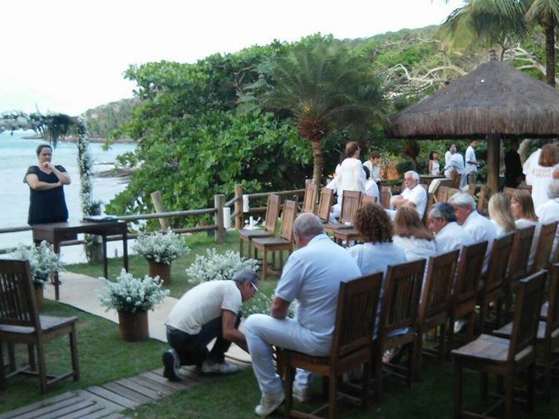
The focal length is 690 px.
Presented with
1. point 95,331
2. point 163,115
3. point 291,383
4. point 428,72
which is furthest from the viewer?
point 428,72

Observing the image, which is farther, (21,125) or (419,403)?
(21,125)

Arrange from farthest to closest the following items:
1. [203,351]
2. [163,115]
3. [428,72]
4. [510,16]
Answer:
[428,72] → [163,115] → [510,16] → [203,351]

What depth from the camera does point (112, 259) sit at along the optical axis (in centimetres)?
1001

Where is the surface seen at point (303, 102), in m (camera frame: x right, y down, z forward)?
(0.52, -2.36, 15.28)

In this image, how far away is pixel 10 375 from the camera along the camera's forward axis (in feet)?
16.5

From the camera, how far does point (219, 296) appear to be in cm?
491

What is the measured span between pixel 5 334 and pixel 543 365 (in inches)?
142

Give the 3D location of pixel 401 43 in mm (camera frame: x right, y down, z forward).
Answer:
(5068, -6946, 28822)

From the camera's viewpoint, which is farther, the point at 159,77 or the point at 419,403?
the point at 159,77

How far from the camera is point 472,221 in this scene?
18.8ft

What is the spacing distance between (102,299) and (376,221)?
254 cm

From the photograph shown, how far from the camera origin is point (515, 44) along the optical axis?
2207 cm

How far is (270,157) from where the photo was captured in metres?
17.4

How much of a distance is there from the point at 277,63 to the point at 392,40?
16566mm

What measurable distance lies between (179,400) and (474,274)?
2.38 meters

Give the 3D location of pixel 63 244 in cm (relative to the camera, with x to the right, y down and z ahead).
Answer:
(-308, 49, 985)

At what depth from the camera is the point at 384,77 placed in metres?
18.5

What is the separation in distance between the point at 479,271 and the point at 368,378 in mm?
1473

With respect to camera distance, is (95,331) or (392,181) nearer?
(95,331)

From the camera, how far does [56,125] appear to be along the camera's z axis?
8925 millimetres

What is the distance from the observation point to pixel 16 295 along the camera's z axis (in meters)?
4.61

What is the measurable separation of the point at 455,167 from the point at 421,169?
5.69m
